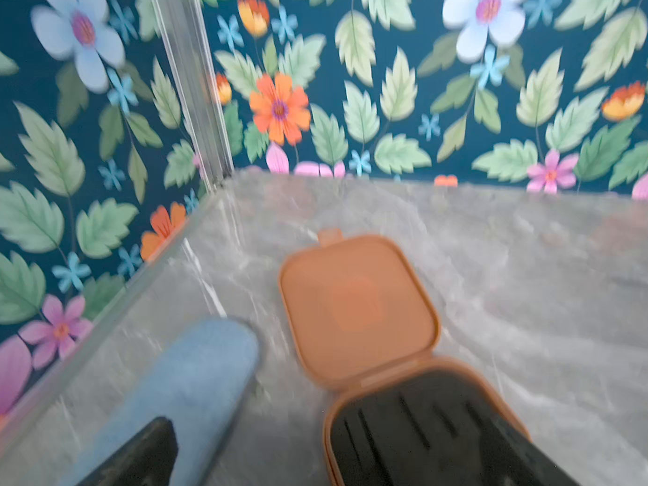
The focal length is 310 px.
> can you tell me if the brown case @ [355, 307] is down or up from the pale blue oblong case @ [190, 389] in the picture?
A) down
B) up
B)
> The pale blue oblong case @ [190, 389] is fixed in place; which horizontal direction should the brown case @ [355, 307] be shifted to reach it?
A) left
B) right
A)
